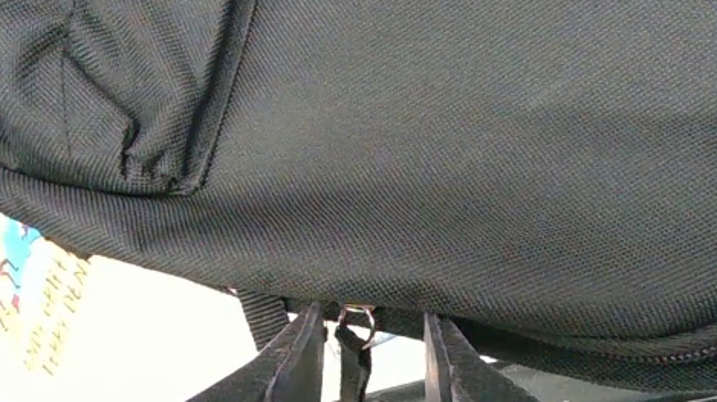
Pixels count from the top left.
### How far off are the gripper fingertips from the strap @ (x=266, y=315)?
3.3 centimeters

